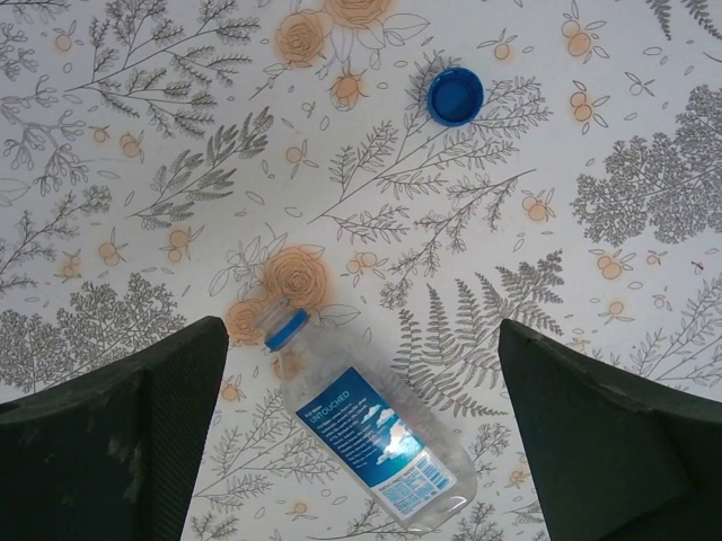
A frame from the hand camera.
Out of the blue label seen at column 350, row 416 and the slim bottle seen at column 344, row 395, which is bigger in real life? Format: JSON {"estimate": "slim bottle"}
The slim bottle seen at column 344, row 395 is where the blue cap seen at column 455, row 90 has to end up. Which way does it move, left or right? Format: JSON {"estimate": "left"}
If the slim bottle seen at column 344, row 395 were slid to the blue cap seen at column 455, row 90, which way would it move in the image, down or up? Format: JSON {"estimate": "up"}
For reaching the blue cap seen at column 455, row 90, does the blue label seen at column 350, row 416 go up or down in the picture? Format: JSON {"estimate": "up"}
